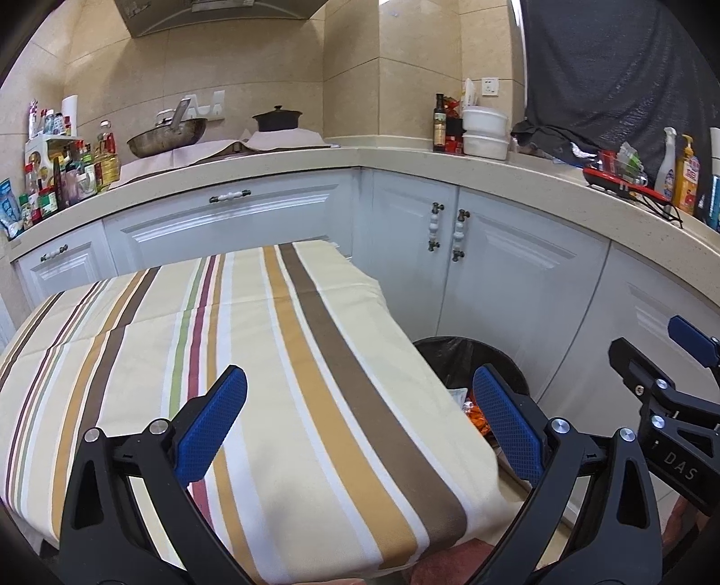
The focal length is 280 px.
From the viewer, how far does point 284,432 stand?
190mm

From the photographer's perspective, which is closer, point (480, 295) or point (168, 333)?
point (168, 333)

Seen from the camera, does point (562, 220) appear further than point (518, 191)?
No

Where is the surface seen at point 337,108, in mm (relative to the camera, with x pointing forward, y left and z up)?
(1057, 108, 826)

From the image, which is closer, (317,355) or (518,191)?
(317,355)

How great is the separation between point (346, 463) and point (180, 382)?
17.9 cm

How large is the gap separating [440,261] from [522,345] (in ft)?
0.929

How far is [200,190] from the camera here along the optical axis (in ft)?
2.014

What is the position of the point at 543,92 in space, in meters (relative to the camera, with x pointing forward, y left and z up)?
(0.701, -0.718, 0.783)

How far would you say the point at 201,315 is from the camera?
319 mm

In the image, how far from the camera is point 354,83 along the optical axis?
88.9cm

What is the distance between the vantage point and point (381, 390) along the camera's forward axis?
0.230 meters

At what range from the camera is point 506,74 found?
73.2 cm

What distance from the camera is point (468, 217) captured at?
0.546 m

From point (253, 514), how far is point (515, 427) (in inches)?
6.55

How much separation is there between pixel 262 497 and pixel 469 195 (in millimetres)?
592

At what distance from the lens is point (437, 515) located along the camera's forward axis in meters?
0.131

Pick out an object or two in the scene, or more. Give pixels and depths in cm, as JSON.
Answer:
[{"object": "striped tablecloth", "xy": [252, 360], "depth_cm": 25.9}]
